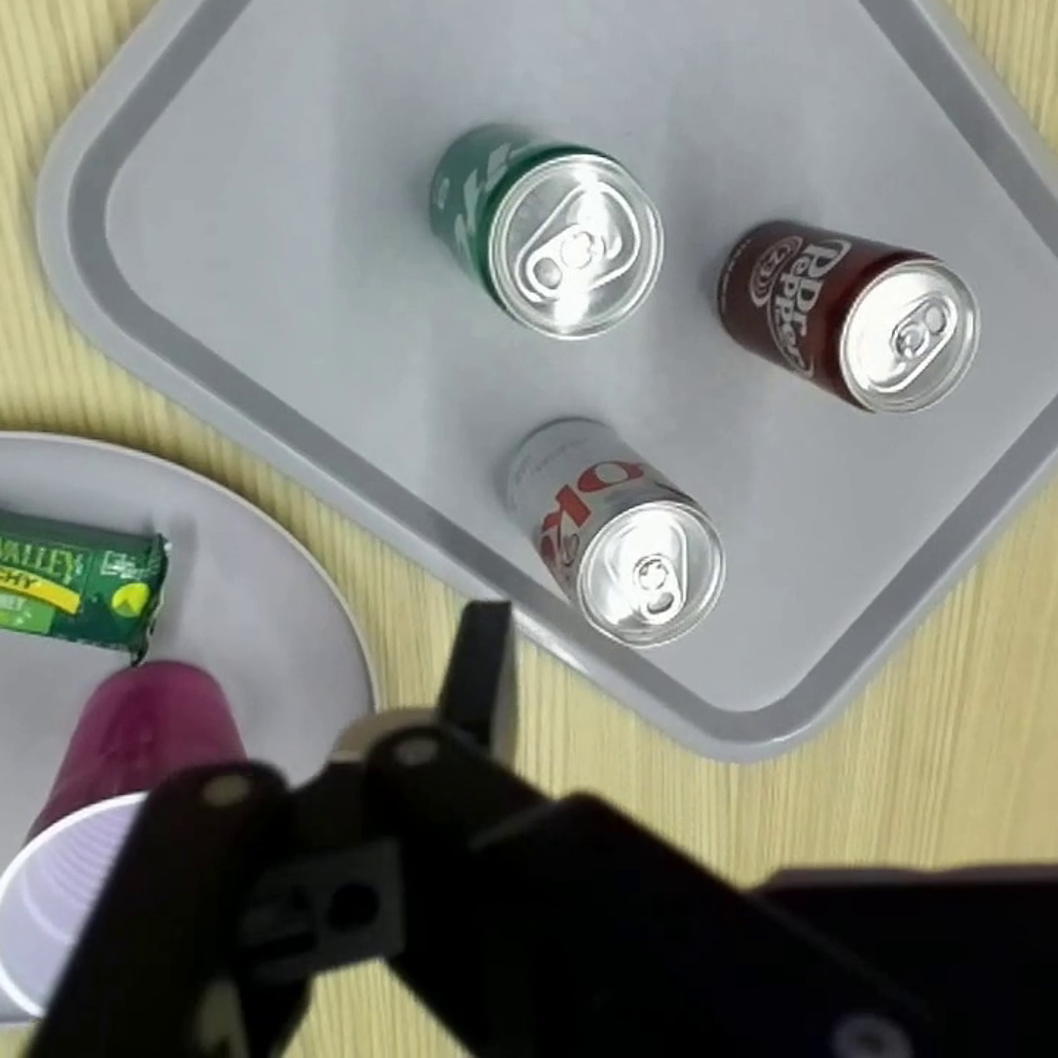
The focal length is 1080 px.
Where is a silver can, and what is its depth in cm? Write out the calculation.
Location: (623, 534)
Opposite edges: (558, 584), (665, 477)
Size in pixels = sqrt((665 - 558)^2 + (584 - 477)^2) = 151 px
True size: about 5.3 cm
Distance = focal length * true size / size in pixels = 1080 * 5.3 / 151 = 37.9 cm
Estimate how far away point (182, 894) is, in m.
0.094
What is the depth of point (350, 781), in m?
0.116
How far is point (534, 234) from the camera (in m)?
0.316
